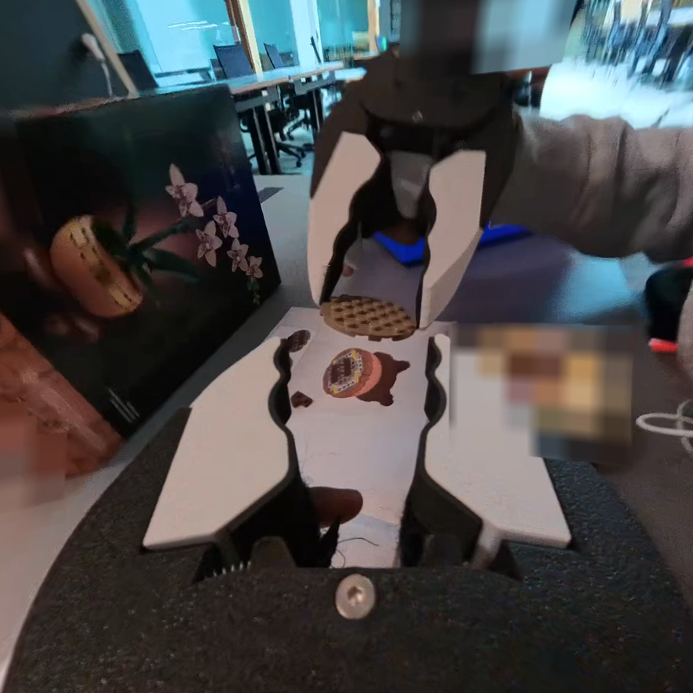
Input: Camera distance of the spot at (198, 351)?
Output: It's 31.0 cm away.
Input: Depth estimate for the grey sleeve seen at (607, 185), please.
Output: Roughly 26.4 cm.
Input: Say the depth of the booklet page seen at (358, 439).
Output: The booklet page seen at (358, 439) sits about 23.3 cm away.
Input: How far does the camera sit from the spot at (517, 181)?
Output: The depth is 26.5 cm.
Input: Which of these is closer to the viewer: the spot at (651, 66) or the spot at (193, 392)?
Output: The spot at (193, 392) is nearer.
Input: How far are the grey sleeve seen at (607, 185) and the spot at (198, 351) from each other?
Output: They're about 36.4 cm apart.
